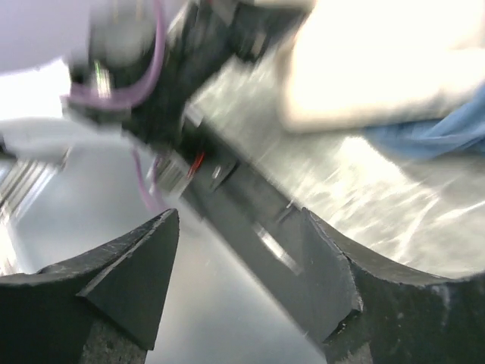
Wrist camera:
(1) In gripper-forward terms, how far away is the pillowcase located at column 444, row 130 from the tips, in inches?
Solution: Looks like 7.8 inches.
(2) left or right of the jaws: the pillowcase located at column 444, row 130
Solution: From what I can see, right.
